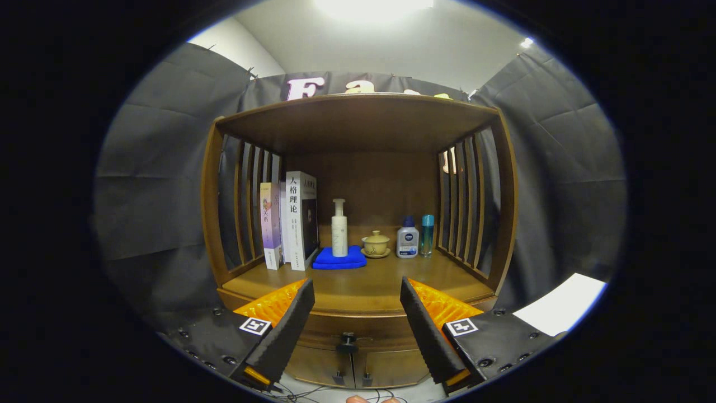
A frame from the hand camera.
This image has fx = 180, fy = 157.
Which is closer: the countertop @ column 363, row 282, the folded blue cloth @ column 339, row 263?
countertop
What depth would a depth sensor at the camera report for the teal bottle @ column 427, row 235 in centimeters?
49.0
depth of the small dark knob @ column 348, row 339
[centimeters]
23.2
Which sits closer to the camera, the wooden cabinet @ column 358, row 120 or the lidded tea cup @ column 376, row 244, in this frame?
wooden cabinet
Is the white pump bottle @ column 339, row 228 in excess of 40 centimeters from the lens?
Yes.
Is the point at column 428, row 194 nearer to the camera than the point at column 411, row 125, or the other way round?
point at column 411, row 125
